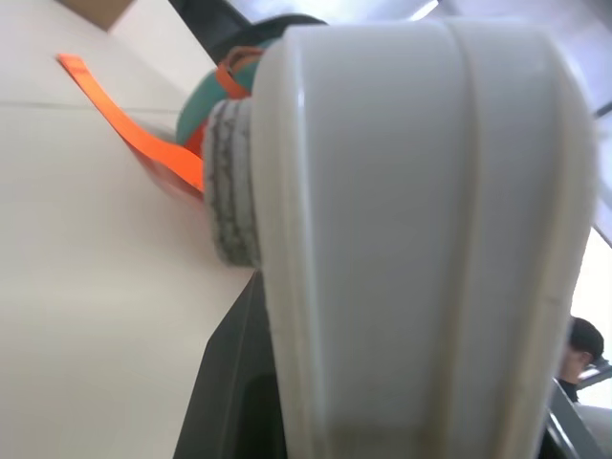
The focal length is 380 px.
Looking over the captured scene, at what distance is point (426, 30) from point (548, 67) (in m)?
0.016

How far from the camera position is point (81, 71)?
0.293m

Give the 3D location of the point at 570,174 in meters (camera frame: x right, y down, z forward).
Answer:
(0.032, -0.007, 0.044)

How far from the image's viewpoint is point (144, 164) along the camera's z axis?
29.3cm

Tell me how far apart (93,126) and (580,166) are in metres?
0.305

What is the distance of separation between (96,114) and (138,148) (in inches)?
1.51

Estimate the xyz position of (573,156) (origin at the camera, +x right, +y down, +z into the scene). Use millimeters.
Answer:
(32, -9, 44)

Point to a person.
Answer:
(579, 355)

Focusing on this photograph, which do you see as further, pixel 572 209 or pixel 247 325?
pixel 247 325

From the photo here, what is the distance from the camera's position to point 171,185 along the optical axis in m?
0.304

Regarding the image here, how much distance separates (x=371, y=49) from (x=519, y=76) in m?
0.019

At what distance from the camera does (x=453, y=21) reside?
5.1 cm

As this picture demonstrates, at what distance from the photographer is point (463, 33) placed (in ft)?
0.161

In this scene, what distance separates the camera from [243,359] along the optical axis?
0.059 meters

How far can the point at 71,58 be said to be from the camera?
0.292 metres

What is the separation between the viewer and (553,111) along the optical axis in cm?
4.5

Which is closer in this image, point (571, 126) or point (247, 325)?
point (571, 126)
